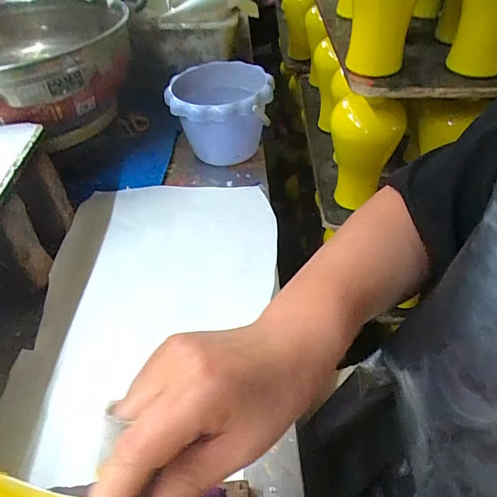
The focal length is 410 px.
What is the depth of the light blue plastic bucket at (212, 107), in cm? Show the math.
Edges: (163, 99), (273, 99)
True size ≈ 17.8 cm
Apparent size = 273 − 163 = 110 px
Distance from the camera = focal length × true size ÷ apparent size = 410 × 17.8 ÷ 110 = 66.3 cm
